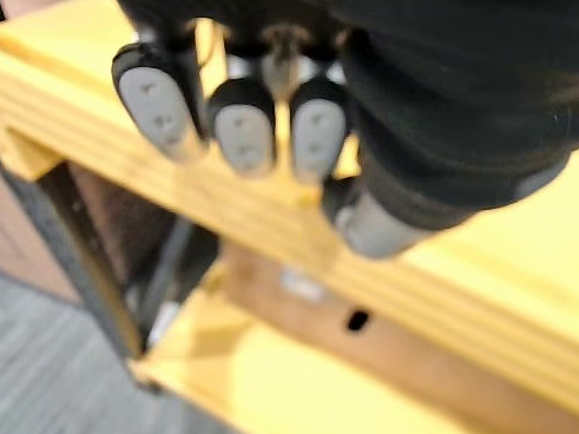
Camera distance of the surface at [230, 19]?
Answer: That's 7.6 centimeters.
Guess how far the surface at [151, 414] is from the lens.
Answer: 66.4 centimeters from the camera.
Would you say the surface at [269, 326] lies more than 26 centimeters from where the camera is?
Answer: yes
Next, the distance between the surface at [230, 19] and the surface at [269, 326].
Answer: approx 57.3 centimeters
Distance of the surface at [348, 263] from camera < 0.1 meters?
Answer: no
